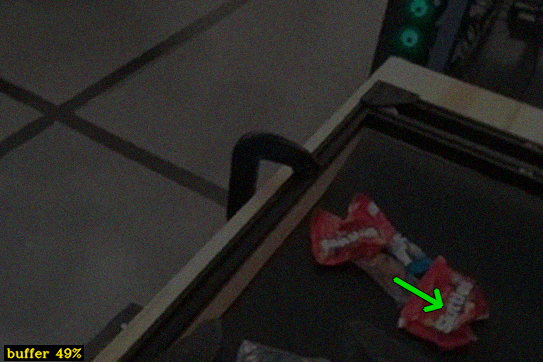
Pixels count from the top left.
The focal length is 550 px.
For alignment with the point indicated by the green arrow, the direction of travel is right.
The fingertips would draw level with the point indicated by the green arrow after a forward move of 13.8 in.
